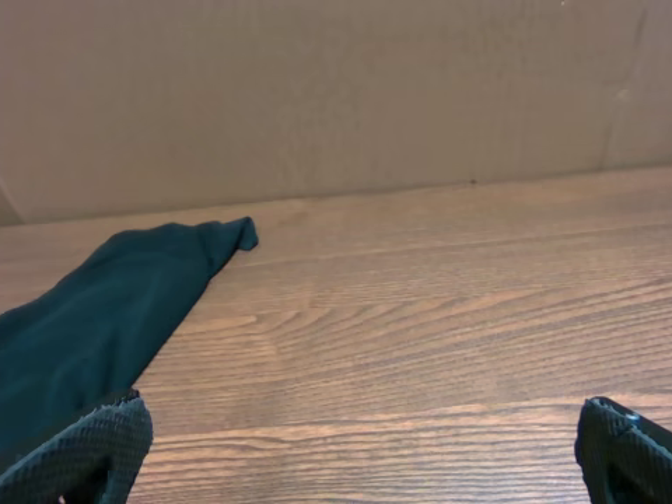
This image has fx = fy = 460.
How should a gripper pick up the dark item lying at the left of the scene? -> It should pinch a raised fold of the fabric gently and lift it slowly.
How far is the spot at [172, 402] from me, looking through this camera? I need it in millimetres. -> 330 mm
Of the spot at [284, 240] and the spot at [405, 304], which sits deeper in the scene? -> The spot at [284, 240]
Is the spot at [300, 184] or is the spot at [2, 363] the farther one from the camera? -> The spot at [300, 184]
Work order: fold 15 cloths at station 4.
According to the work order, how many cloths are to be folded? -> 15 cloths
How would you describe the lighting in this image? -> The lighting is soft and fairly even, with no harsh shadows.
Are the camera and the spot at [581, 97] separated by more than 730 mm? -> No
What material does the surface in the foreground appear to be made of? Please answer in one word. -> Wood
